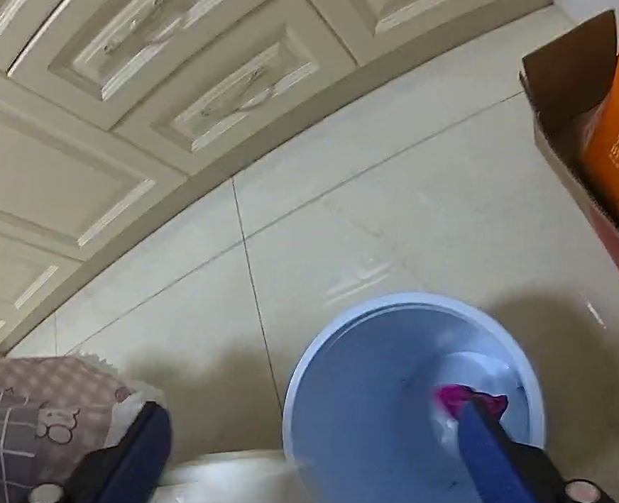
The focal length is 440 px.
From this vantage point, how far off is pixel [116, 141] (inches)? 29.1 inches
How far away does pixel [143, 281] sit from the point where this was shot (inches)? 39.8 inches
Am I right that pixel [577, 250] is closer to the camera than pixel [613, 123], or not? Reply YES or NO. NO
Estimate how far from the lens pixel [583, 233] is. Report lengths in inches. 21.8 inches
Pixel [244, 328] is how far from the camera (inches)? 32.0 inches
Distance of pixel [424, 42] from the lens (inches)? 28.6 inches
